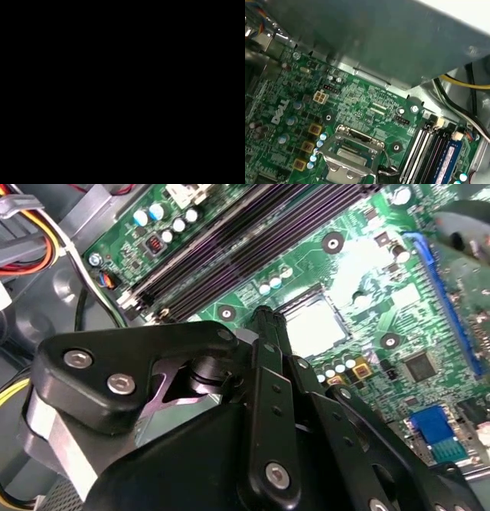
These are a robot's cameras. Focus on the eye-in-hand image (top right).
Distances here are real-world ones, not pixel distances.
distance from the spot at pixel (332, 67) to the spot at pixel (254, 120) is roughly 4 in
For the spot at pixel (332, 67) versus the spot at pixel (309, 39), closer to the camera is the spot at pixel (309, 39).
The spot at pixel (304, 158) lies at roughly 7 in from the camera.
